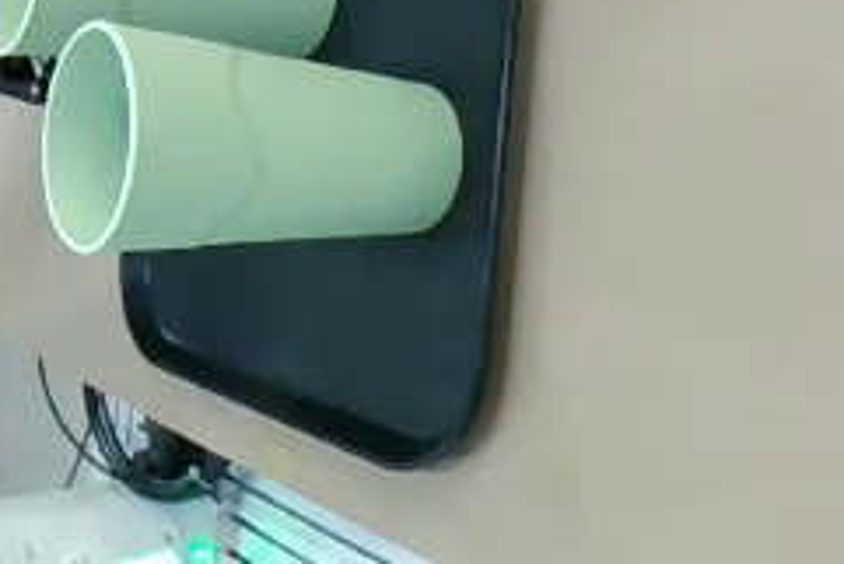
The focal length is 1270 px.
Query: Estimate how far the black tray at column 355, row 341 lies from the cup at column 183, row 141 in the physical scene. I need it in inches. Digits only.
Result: 7.2
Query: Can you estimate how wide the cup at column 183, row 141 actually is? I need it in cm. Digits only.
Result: 7.1
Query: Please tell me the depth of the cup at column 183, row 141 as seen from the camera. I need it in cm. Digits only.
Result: 44.2
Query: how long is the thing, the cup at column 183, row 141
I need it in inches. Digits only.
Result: 6.8
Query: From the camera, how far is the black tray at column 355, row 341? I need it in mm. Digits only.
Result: 598
